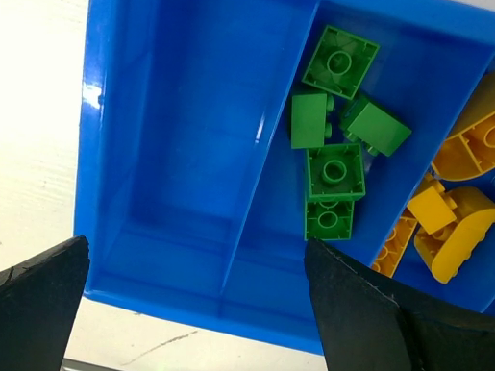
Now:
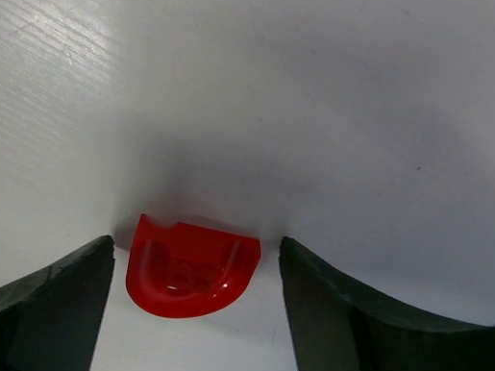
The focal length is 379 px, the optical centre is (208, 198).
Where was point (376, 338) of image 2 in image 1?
on the gripper
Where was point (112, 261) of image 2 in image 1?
on the gripper
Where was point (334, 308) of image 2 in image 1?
on the gripper
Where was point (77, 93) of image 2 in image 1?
out of view
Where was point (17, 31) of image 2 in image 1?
out of view
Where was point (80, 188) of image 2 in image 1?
out of view
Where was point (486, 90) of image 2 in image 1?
out of view
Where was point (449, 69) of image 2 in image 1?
out of view
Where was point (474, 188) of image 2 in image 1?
out of view
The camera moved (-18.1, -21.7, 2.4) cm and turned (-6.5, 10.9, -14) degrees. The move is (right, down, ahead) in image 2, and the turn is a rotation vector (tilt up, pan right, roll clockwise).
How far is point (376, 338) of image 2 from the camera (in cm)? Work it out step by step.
Same point in image 1: it moves with the camera, so can't triangulate
Depth by eye: about 6.1 cm
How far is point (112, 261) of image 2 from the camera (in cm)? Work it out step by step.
Same point in image 1: it moves with the camera, so can't triangulate
Depth by eye: about 14.9 cm
